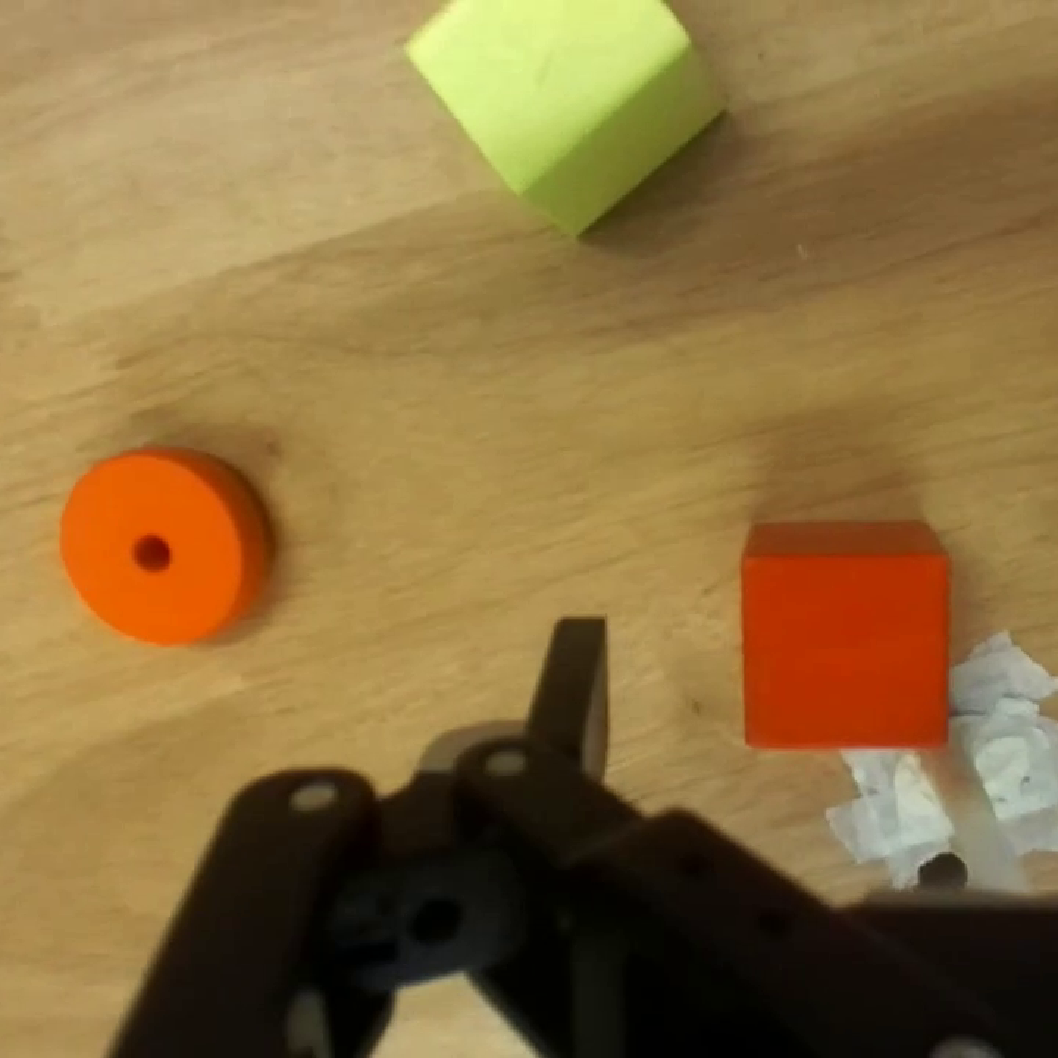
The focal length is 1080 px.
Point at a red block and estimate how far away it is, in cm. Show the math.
Pixel: (847, 647)
Edges: (741, 635), (948, 635)
Size in the image = 948 − 741 = 207 px
Physical size ≈ 3.2 cm
Distance from the camera = focal length × physical size / size in the image = 1080 × 3.2 / 207 = 16.7 cm
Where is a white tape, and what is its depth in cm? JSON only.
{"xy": [1023, 786], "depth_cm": 19.8}
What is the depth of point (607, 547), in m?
0.198
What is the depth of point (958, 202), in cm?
18.1
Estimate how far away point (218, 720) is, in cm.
21.2
